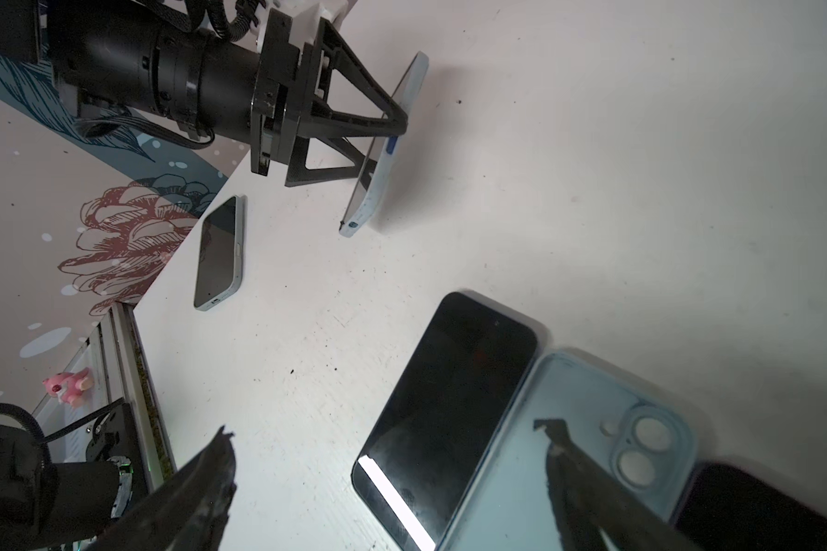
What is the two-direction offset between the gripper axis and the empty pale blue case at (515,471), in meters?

right: 0.072 / down: 0.086

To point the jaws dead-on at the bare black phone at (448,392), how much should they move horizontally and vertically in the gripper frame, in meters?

right: 0.040 / down: 0.071

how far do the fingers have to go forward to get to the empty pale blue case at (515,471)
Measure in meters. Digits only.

0.048

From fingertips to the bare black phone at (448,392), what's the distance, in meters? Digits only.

0.120

